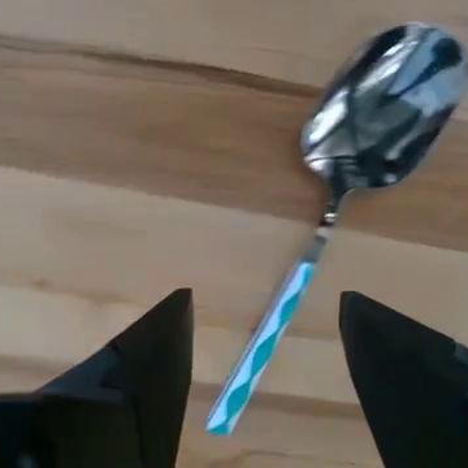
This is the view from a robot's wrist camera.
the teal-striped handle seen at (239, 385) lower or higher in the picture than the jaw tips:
lower
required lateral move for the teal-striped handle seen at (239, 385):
left
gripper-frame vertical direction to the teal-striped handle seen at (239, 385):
down
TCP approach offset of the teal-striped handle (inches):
2
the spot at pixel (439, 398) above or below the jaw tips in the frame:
below
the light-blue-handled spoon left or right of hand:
right
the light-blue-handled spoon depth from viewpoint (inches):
4
